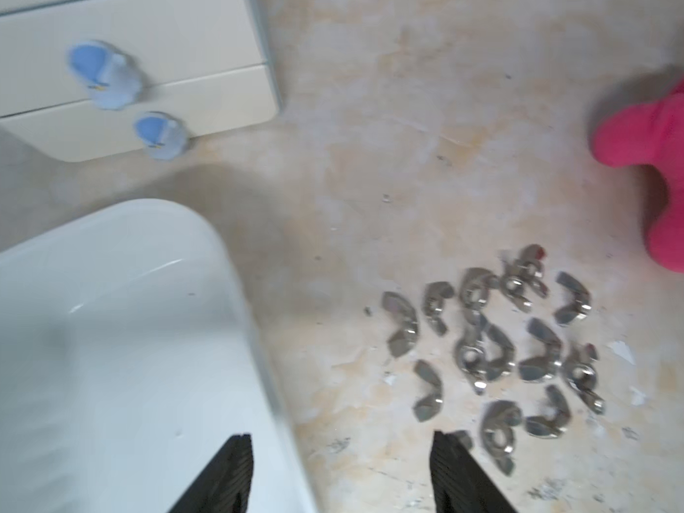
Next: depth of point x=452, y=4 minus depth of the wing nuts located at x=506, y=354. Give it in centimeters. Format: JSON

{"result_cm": 6.2}

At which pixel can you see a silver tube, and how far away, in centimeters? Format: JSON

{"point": null, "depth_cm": null}

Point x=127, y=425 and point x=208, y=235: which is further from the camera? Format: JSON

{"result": "point x=127, y=425"}

